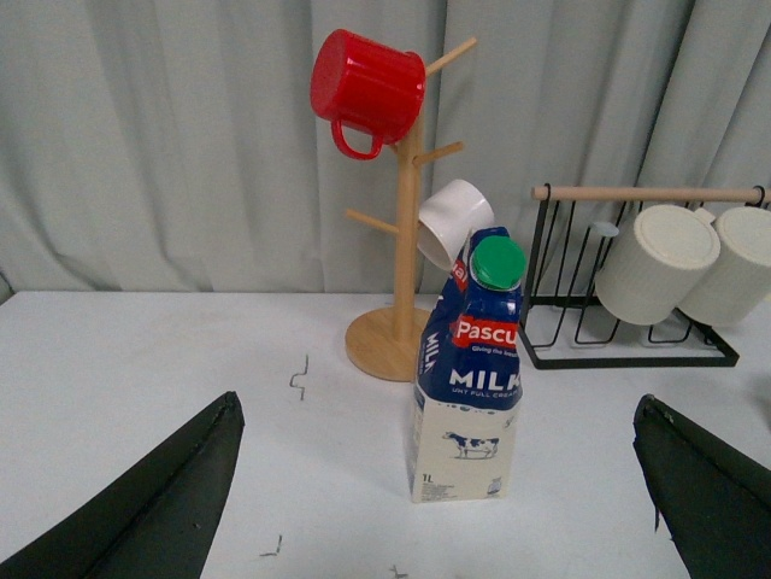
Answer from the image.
<question>Swiping the small white mug at pixel [659, 258] toward the gripper: left or right, from the camera's view?</question>
<answer>Left</answer>
<question>Suppose the small white mug at pixel [659, 258] gets nudged to the right in the picture; would it end up more centred?</question>
<answer>No</answer>
<question>Rotating the picture 90 degrees counterclockwise, which would sit farther left, the cup at pixel [368, 85] or the small white mug at pixel [659, 258]?</question>
<answer>The cup</answer>
